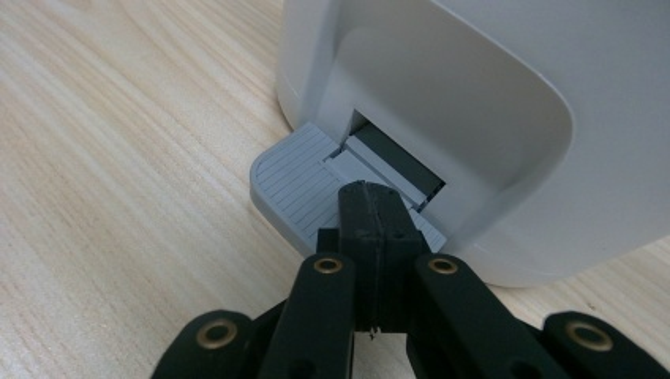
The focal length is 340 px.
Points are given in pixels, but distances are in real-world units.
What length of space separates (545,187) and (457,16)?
0.046m

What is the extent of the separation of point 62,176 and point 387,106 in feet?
0.351

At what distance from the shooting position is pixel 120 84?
0.460 feet

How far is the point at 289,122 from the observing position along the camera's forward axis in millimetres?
145

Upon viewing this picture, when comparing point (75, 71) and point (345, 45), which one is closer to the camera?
point (345, 45)

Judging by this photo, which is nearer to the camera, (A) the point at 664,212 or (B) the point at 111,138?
(A) the point at 664,212

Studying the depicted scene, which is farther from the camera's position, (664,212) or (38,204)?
(38,204)

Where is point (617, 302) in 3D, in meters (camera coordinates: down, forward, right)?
(0.049, 0.146, 0.121)

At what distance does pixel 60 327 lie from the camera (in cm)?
8.7

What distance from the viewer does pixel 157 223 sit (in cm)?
11.0

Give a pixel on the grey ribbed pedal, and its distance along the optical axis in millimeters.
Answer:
(296,177), 122 millimeters

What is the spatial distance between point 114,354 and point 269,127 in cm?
9.8

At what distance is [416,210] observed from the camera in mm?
116

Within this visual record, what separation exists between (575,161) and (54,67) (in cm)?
18.1

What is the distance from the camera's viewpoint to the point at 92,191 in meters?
0.110

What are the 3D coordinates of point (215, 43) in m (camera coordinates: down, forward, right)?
(-0.074, 0.174, -0.060)

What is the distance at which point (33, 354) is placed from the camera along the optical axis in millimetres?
83

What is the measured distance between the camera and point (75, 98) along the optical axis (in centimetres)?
13.0
